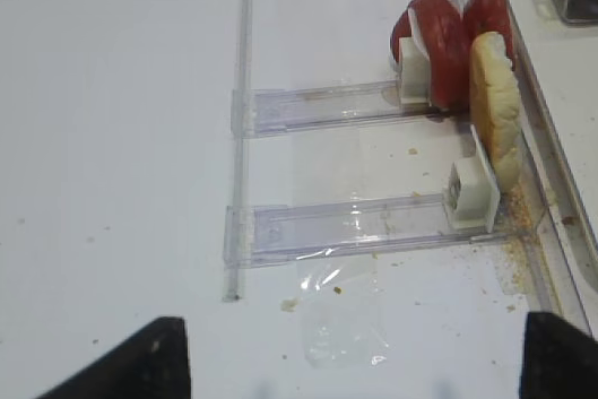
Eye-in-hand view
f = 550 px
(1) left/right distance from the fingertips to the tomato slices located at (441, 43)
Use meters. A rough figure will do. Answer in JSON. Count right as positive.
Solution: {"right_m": 0.05}
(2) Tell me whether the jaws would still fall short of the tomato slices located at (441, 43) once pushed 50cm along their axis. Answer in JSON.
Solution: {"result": false}
